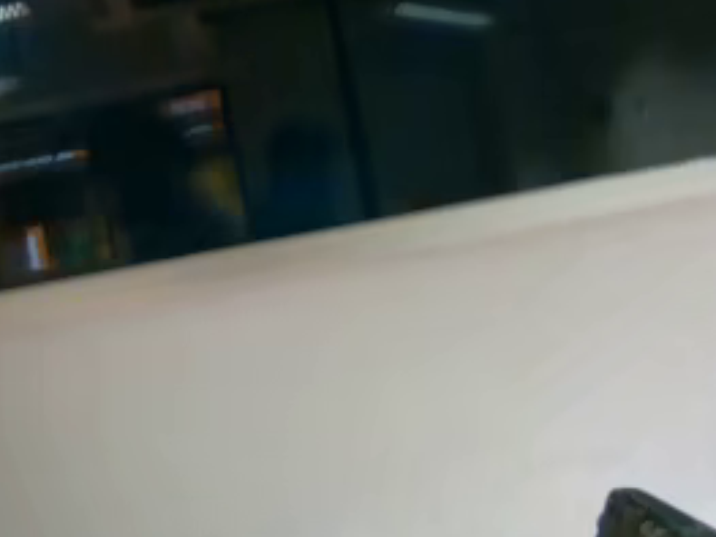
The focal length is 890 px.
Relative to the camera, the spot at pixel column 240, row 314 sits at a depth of 0.647 m.
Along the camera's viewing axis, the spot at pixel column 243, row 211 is 0.723 m out.
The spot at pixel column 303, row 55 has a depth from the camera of 0.742 m.
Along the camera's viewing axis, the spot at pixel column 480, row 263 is 0.664 m out.
